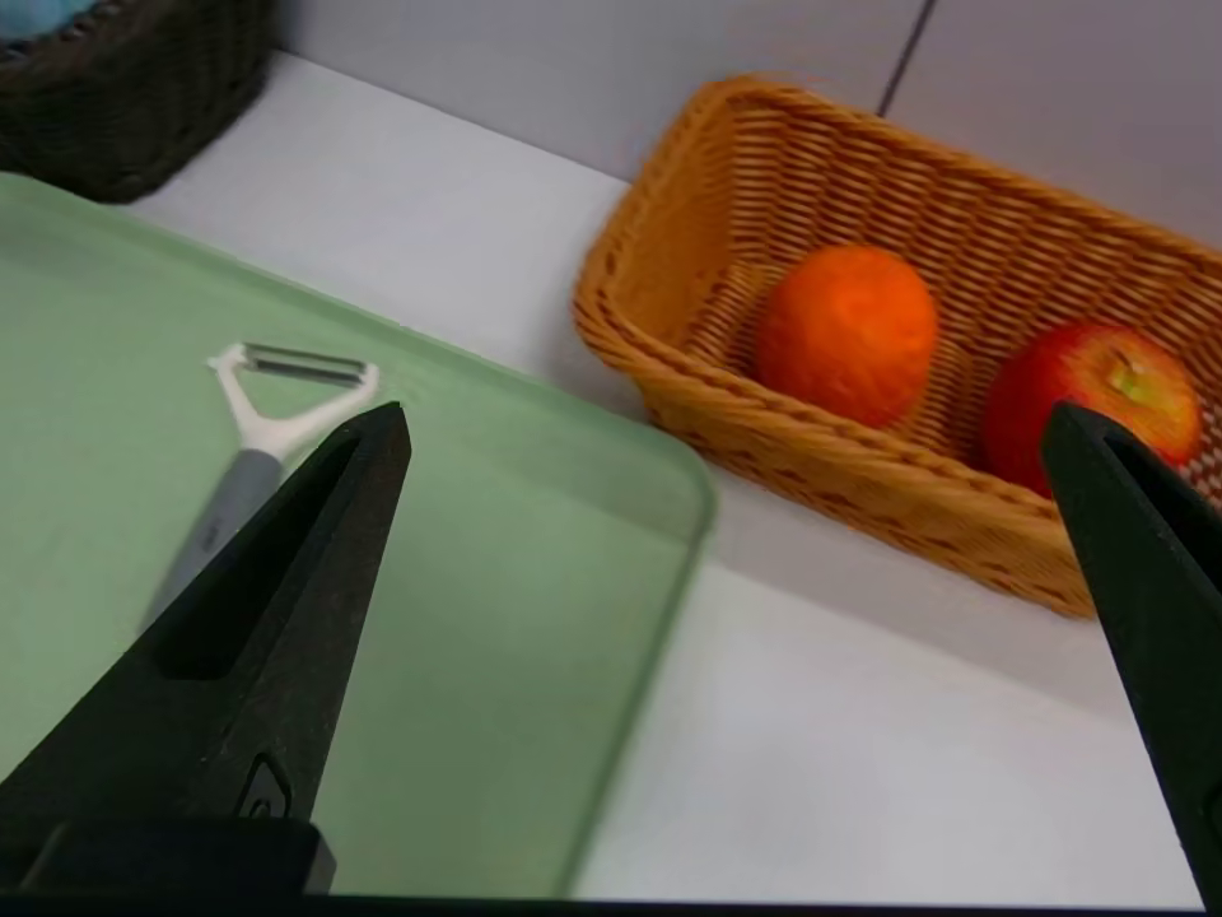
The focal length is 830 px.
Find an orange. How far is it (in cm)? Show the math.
Pixel: (850, 316)
Opposite edges: (771, 298), (930, 358)
Span in the image = sqrt((930 - 771)^2 + (358 - 298)^2) = 170 px
Physical span ≈ 6.7 cm
Depth = focal length * physical span / span in the image = 830 * 6.7 / 170 = 32.7 cm
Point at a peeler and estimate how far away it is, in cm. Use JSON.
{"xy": [273, 437], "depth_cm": 32.3}
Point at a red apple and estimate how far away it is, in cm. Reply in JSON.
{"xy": [1087, 364], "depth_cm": 32.2}
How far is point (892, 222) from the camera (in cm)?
40.4
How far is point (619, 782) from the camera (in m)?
0.29
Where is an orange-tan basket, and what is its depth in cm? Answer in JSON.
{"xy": [782, 173], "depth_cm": 40.5}
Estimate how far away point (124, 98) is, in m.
0.34
